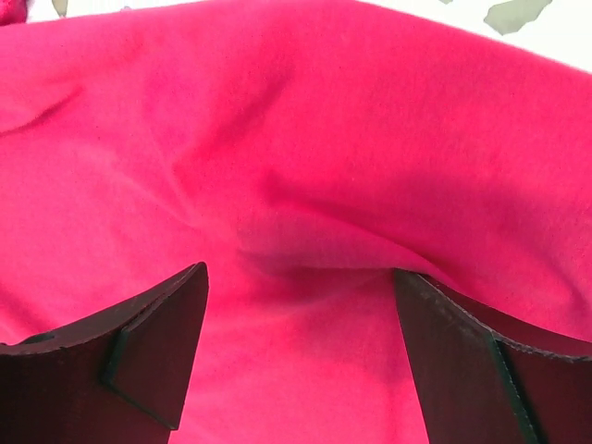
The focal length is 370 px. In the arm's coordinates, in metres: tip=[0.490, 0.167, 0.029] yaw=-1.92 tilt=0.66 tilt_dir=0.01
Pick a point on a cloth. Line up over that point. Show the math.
Cloth: at (305, 147)
Spot straight below the gripper: (302, 268)
Gap right in the picture ≈ 0.002 m
Gap up in the picture ≈ 0.050 m
Picture right, in the arm's axes = (cos(yaw), sin(yaw)) = (cos(-1.92), sin(-1.92)) = (-0.342, -0.940)
Picture up, in the arm's axes = (-sin(yaw), cos(yaw)) = (0.940, -0.342)
Move = gap right × picture right + gap up × picture up = 0.002 × (-0.342, -0.940) + 0.050 × (0.940, -0.342) = (0.046, -0.019) m
Goal = tip + move = (0.490, 0.167) + (0.046, -0.019) = (0.536, 0.148) m
Length of the move = √(0.046² + (-0.019)²) = 0.050 m
Lined up already (within 0.02 m)? 0.050 ≥ 0.02, so no
